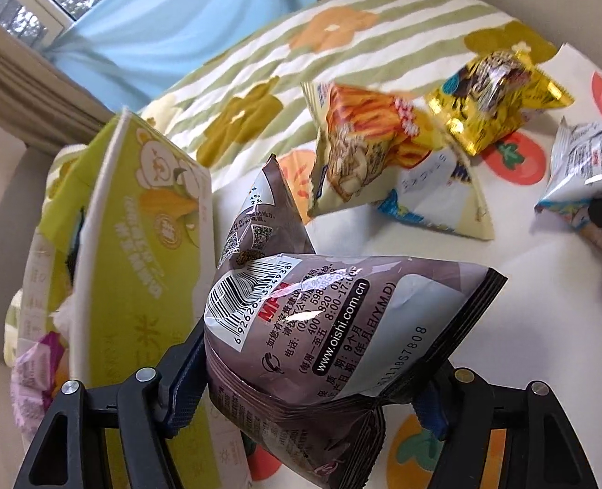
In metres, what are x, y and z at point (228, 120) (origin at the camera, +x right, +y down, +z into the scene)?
(-0.200, -0.340, 0.711)

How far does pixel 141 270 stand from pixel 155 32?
146.7cm

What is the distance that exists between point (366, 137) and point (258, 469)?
0.848 ft

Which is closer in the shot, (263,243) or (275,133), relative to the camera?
(263,243)

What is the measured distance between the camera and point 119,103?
48.72 inches

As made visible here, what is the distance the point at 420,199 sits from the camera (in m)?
0.18

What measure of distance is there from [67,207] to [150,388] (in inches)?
13.80

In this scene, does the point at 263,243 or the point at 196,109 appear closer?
the point at 263,243

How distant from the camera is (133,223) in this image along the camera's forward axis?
173 mm

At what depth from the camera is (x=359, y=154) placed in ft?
0.52

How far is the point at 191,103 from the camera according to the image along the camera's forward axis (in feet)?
2.89

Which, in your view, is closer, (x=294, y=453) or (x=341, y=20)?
(x=294, y=453)

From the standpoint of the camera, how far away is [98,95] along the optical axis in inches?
44.54

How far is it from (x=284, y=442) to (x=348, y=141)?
0.507 ft

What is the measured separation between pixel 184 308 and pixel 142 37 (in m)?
1.51

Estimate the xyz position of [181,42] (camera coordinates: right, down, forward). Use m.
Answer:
(-0.605, -1.013, 1.067)

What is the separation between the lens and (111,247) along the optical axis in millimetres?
148

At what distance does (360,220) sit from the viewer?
221 millimetres

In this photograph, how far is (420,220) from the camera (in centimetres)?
18.6

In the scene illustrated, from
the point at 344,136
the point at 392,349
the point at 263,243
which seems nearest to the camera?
the point at 392,349

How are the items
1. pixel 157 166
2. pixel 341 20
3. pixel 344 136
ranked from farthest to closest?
pixel 341 20, pixel 157 166, pixel 344 136

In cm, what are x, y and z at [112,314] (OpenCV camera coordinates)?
(-10.7, 3.9, 13.2)

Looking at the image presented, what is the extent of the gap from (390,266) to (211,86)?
101.8 centimetres
